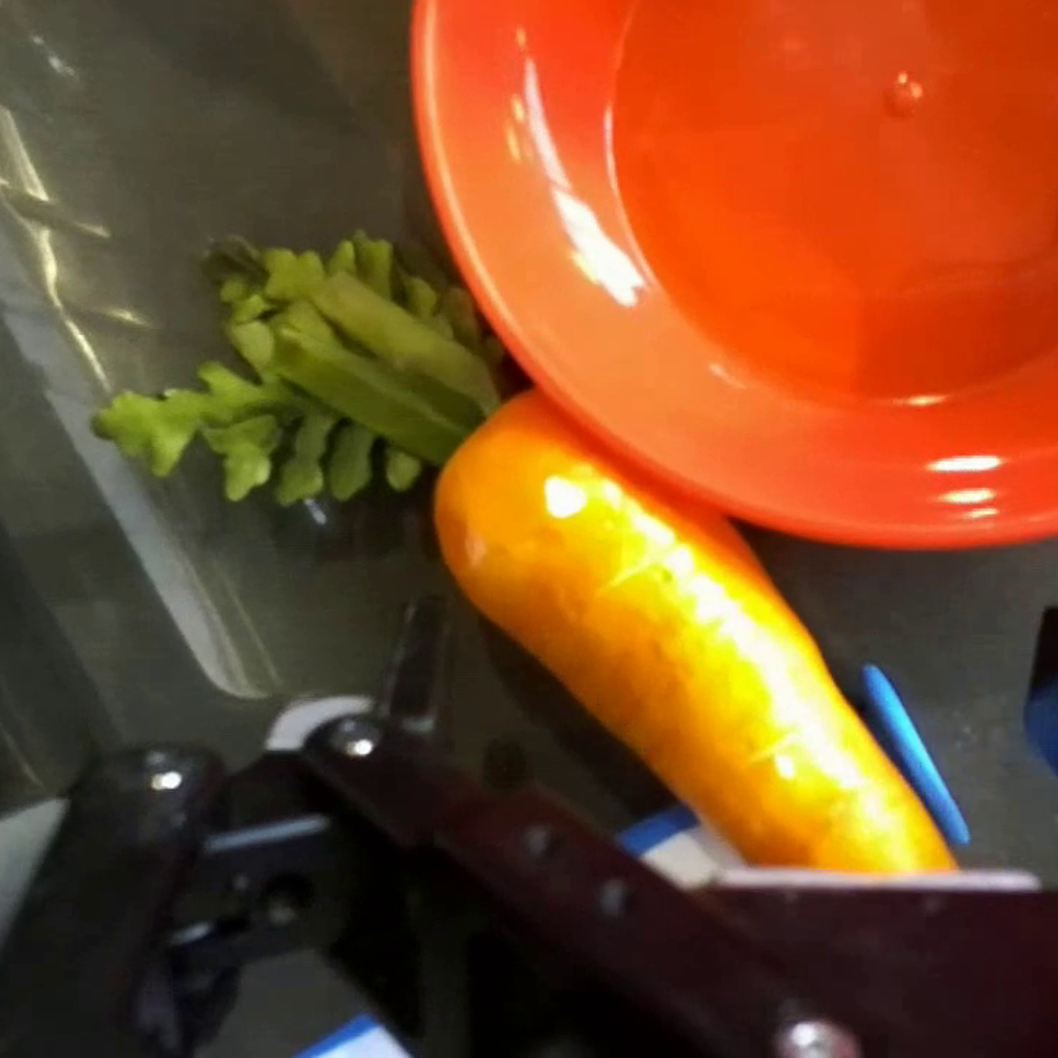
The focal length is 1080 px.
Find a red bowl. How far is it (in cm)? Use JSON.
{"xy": [944, 269], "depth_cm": 17.9}
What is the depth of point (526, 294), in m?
0.17
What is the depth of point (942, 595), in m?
0.18
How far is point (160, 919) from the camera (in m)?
0.09
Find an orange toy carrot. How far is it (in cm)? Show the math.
Pixel: (617, 578)
Edge pixels: (625, 743), (772, 585)
Span in the image = √((772 - 625)² + (743 - 585)²) = 216 px
Real span ≈ 3.3 cm
Depth = focal length × real span / span in the image = 1080 × 3.3 / 216 = 16.5 cm
